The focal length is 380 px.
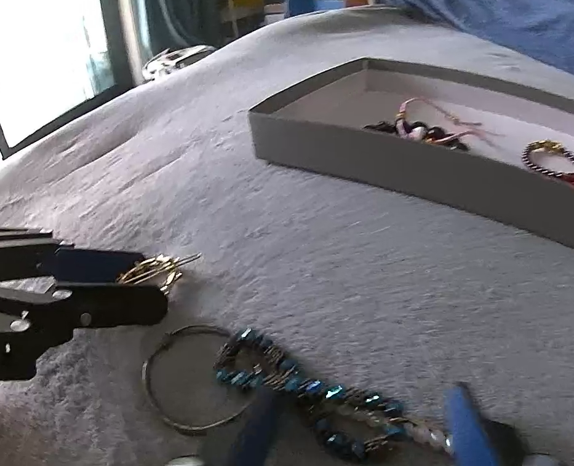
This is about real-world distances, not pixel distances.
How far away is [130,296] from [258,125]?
0.145m

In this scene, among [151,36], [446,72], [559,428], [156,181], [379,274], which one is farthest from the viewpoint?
[151,36]

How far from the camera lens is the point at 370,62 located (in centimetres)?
36.4

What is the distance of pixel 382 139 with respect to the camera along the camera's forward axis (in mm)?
200

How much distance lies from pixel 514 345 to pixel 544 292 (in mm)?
39

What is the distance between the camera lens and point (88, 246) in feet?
0.722

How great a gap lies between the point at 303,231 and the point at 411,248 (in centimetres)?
5.6

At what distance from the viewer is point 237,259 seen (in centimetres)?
18.7

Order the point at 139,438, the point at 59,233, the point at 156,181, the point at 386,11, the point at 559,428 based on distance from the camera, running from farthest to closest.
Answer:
the point at 386,11 → the point at 156,181 → the point at 59,233 → the point at 139,438 → the point at 559,428

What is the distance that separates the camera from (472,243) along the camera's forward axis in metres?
0.174

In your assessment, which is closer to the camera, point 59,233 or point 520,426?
point 520,426

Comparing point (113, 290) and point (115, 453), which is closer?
point (115, 453)

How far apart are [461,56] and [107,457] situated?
67.7 centimetres

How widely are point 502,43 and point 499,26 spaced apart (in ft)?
0.164

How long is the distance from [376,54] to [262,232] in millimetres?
464

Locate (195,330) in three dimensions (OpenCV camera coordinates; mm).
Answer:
(-39, 40, 154)

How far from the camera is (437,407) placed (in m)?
0.111

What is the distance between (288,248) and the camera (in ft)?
0.615

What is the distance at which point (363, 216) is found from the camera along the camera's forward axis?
7.94 inches

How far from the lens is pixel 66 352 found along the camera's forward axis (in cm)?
15.4

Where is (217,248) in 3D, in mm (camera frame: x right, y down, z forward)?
(-36, 7, 196)

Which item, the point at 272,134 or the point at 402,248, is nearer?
the point at 402,248

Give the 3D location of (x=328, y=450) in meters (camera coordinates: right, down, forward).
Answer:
(0.011, 0.068, 0.105)
